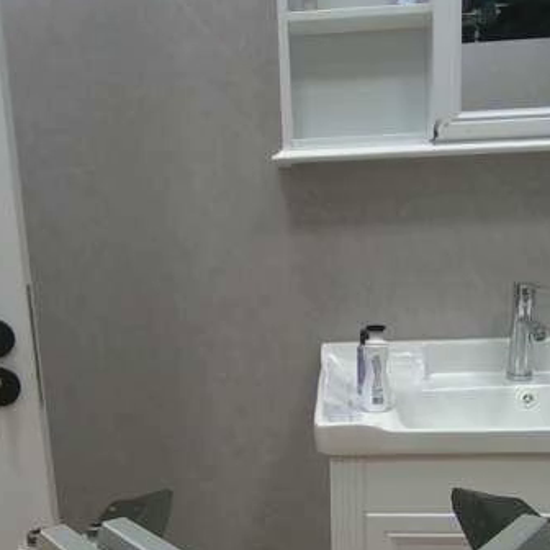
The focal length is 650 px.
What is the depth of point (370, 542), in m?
0.94
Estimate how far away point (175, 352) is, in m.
1.35
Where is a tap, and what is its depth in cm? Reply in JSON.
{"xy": [527, 329], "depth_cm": 120.9}
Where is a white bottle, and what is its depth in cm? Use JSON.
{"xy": [374, 387], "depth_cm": 105.0}
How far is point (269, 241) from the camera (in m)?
1.28
